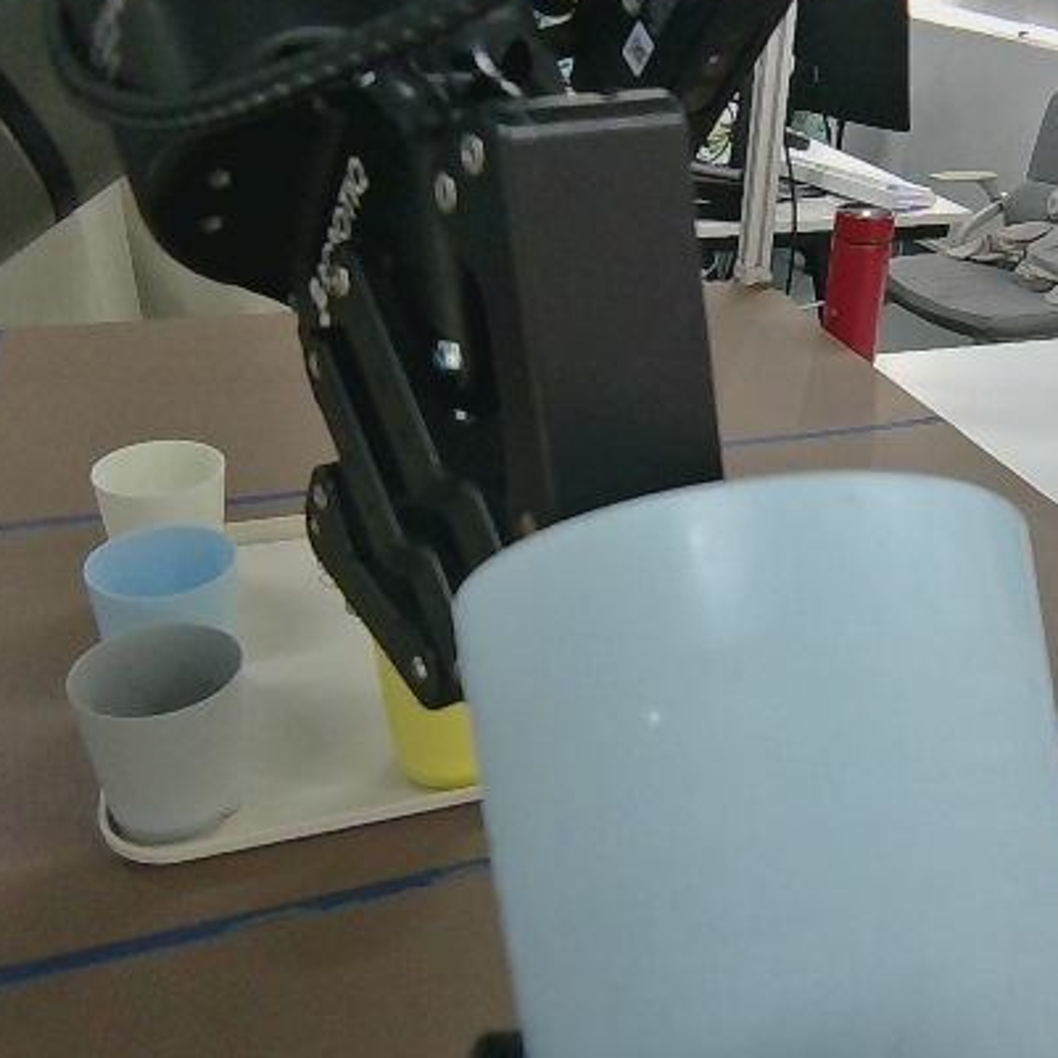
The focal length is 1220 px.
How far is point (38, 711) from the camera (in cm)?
66.9
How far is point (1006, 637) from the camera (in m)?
0.136
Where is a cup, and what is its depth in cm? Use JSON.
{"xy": [159, 689], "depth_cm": 60.4}
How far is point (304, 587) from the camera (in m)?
0.795
